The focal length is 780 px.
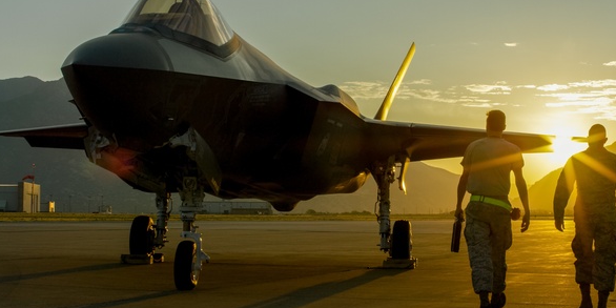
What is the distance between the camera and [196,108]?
9849 millimetres

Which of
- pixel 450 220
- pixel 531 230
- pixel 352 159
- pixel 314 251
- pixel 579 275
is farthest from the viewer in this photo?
pixel 450 220

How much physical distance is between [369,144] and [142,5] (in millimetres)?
5462

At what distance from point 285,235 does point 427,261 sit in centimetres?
1141

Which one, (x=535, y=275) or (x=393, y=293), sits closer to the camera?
(x=393, y=293)

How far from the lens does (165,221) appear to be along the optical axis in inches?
568

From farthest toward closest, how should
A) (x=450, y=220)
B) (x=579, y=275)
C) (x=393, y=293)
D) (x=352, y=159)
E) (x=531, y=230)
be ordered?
(x=450, y=220), (x=531, y=230), (x=352, y=159), (x=393, y=293), (x=579, y=275)

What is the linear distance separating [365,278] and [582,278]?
4.74 m

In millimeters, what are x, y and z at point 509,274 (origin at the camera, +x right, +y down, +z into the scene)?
(3156, 1901, 12079)

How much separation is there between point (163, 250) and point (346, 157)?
7.69 metres

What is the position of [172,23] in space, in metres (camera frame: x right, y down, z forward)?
(-1.68, -1.63, 10.05)

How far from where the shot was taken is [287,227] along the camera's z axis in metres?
36.0

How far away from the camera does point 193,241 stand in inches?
404

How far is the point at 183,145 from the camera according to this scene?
32.4 ft

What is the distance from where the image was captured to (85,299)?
9261mm

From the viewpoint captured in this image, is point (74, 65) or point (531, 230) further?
point (531, 230)

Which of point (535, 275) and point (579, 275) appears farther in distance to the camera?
point (535, 275)

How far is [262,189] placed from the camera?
43.2 feet

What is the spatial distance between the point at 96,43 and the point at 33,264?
22.5 ft

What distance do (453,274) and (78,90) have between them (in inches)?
257

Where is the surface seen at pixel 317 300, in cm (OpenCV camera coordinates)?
(12, 168, 907)

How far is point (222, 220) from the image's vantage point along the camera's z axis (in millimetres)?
58268

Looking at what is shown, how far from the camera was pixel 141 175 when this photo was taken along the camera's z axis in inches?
455
